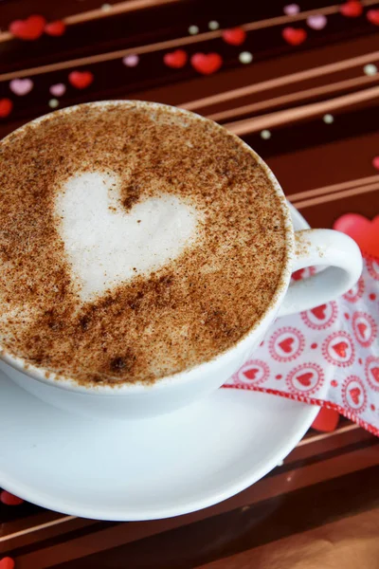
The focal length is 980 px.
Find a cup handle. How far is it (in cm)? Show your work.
Position in the image: (326, 279)
Opposite edges: (286, 315), (344, 233)
Apparent span = √((344 - 286)² + (315 - 233)²) = 100 px
Actual span ≈ 3.2 cm
Distance from the camera = focal length · actual span / apparent span = 980 · 3.2 / 100 = 31.4 cm
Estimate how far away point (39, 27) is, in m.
0.451
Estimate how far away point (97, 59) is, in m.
0.443
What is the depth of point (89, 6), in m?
0.460
